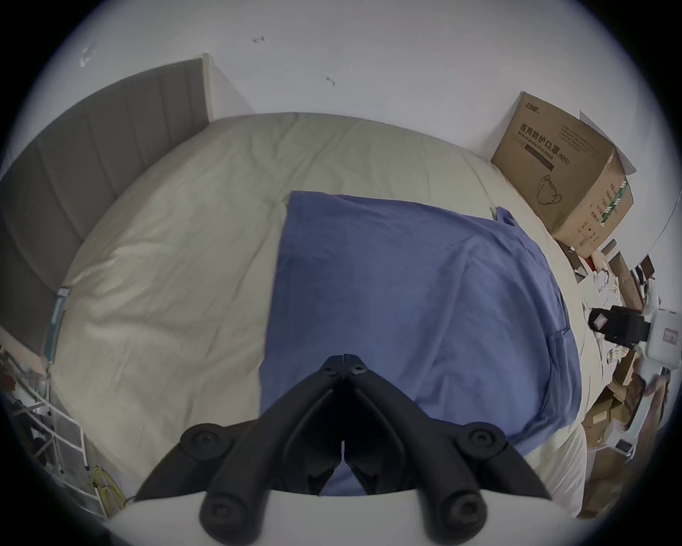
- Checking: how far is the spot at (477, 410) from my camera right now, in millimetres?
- 167 mm
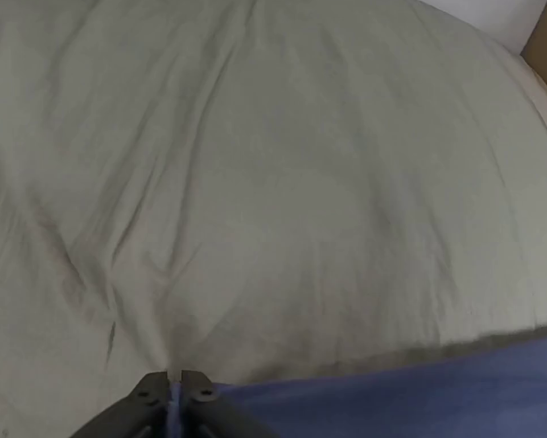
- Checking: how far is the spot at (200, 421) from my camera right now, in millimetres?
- 75 mm
